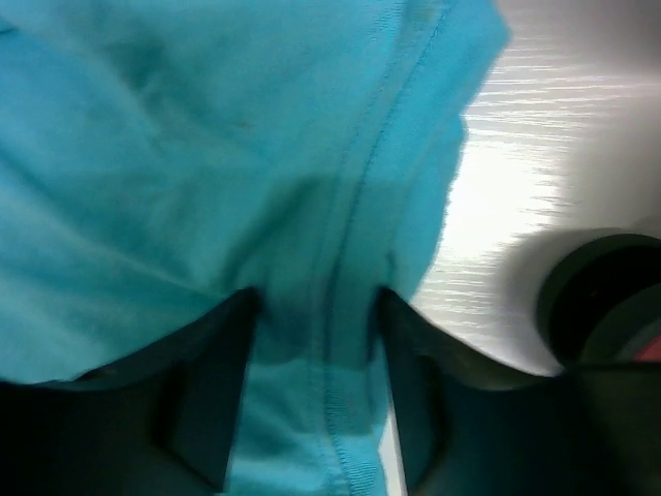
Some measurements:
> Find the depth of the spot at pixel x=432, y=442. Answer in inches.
2.6 inches.
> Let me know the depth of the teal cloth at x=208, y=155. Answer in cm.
13.7 centimeters.
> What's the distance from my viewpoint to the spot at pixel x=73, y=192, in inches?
5.6 inches.
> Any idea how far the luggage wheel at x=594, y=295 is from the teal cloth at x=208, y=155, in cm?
13.0 centimeters.
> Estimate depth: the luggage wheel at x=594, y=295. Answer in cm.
12.1 centimeters.
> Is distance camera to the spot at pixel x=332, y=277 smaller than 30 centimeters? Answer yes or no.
Yes.
